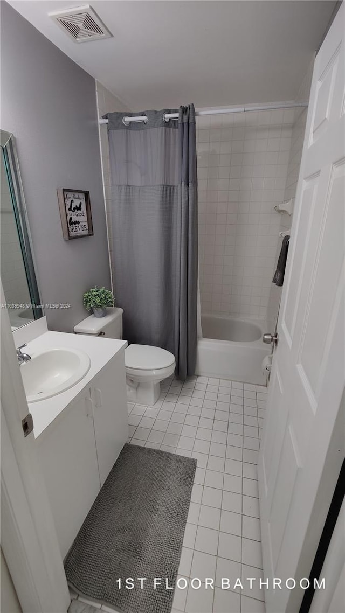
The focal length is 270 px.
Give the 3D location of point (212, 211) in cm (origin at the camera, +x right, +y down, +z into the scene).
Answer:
(41, -98, 276)

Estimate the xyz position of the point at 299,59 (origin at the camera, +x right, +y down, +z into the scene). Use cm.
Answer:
(78, -151, 164)

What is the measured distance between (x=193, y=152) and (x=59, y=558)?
2232mm

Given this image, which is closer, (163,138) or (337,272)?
(337,272)

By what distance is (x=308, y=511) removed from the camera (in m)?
0.66

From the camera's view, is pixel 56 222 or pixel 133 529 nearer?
pixel 133 529

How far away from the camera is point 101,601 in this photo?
1.04 meters

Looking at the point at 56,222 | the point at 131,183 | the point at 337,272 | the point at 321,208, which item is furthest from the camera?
the point at 131,183

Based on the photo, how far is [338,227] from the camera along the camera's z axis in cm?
64

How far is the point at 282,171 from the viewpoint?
2.48m

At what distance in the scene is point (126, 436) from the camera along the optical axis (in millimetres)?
1729

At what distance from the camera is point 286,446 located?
0.92 m

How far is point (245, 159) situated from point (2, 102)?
6.60 feet

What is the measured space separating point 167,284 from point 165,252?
0.85 feet

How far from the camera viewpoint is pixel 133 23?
1322mm

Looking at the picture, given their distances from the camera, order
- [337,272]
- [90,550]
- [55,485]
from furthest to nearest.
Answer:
[90,550] > [55,485] > [337,272]

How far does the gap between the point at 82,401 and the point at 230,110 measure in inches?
78.4

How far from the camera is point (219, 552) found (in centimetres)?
120

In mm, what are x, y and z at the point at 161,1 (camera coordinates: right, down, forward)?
(-49, -1358, 1192)

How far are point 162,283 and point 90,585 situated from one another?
5.69ft

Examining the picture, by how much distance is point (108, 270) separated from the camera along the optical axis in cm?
233

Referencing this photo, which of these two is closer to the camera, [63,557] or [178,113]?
[63,557]

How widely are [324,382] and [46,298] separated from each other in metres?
1.50
